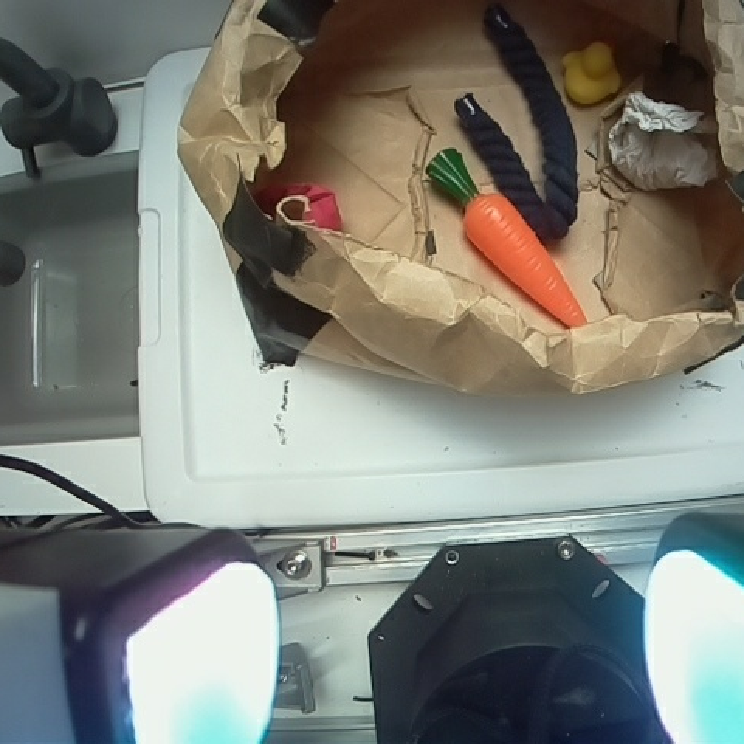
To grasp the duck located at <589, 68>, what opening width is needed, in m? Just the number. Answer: 0.029
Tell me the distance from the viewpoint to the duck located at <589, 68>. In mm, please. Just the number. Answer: 282
